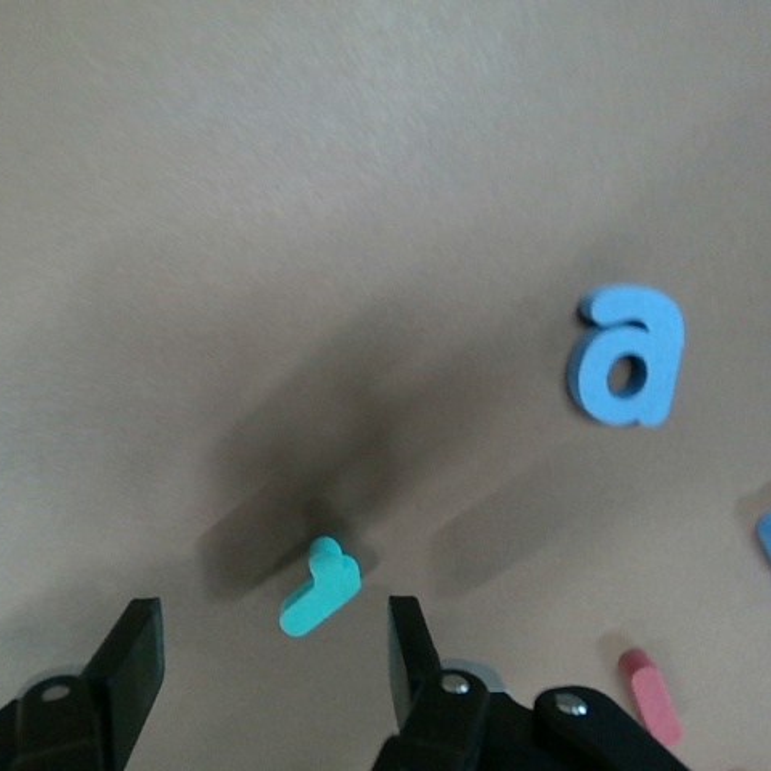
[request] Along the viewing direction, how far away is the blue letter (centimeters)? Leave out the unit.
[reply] 15.6
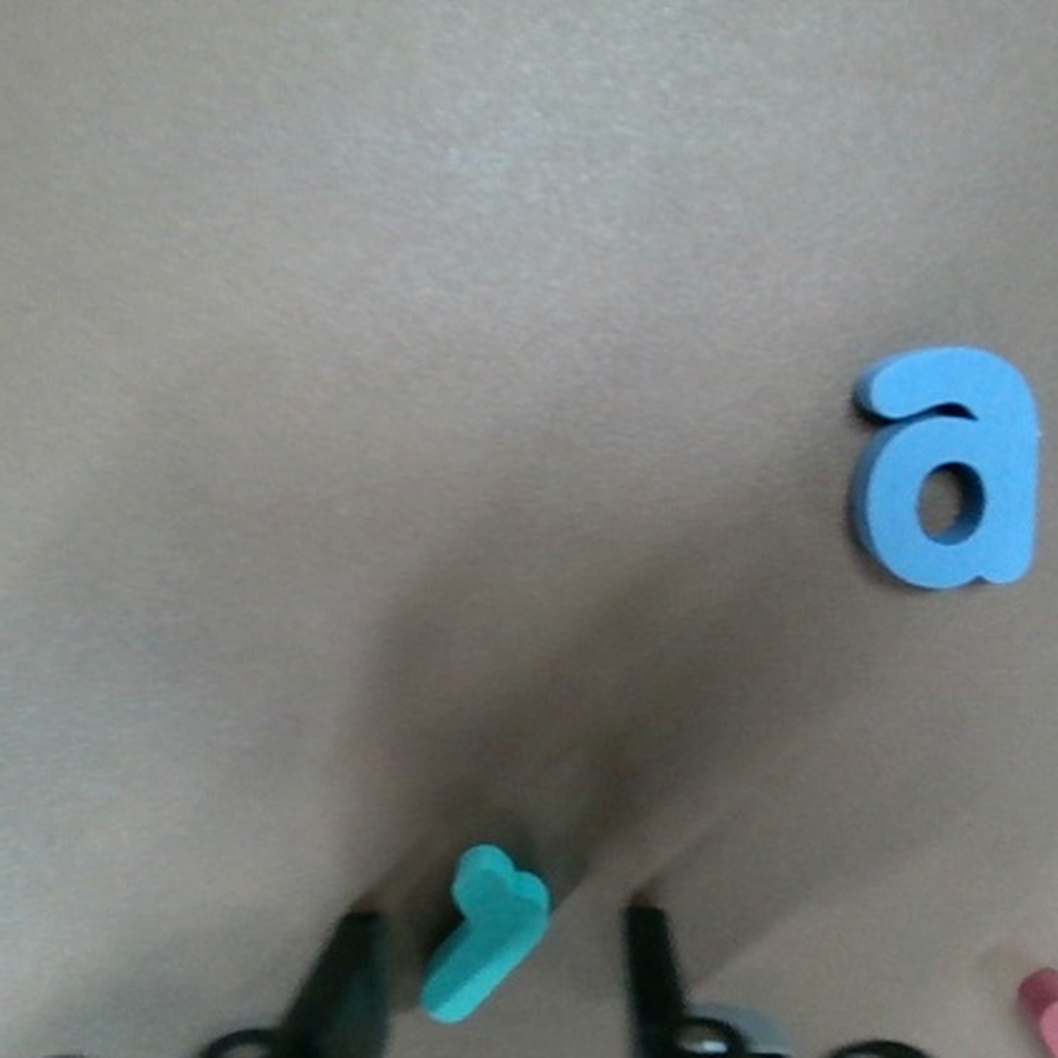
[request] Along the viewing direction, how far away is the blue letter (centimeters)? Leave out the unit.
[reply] 14.1
